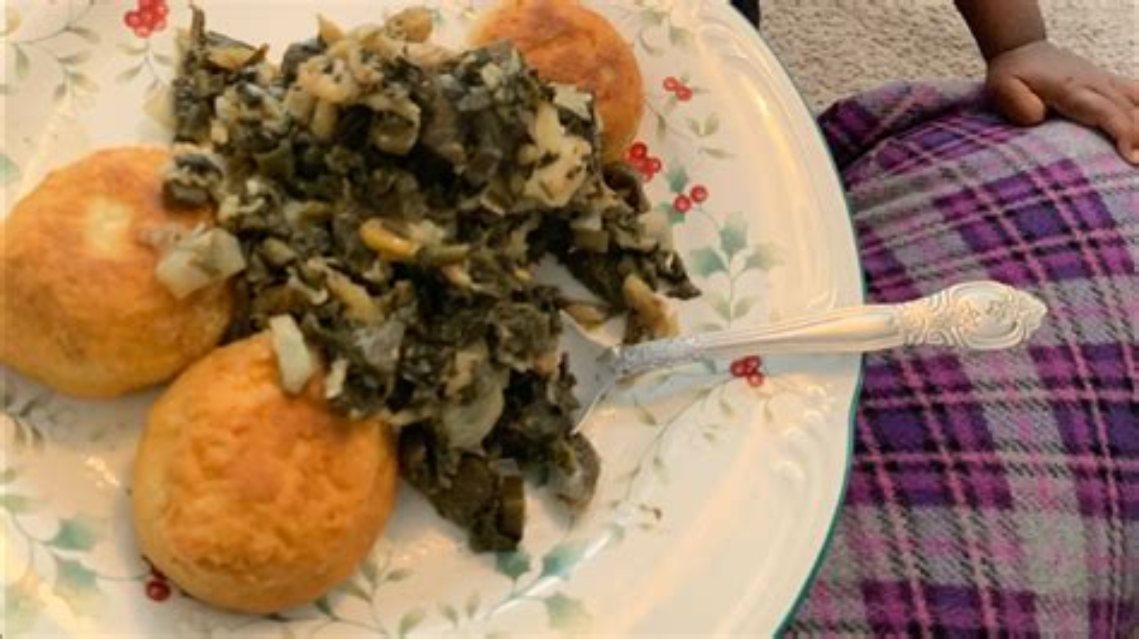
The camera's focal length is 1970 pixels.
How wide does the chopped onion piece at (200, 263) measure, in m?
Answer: 0.013 meters
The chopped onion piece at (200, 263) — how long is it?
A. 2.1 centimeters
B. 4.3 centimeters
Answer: A
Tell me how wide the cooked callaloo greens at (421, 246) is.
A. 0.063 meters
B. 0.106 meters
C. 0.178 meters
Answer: B
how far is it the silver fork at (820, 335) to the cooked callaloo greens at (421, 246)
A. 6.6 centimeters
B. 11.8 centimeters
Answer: B
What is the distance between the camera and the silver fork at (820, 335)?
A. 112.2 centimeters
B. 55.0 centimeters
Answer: B
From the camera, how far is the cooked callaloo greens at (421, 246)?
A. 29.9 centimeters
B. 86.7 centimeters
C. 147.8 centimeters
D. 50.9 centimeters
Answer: D
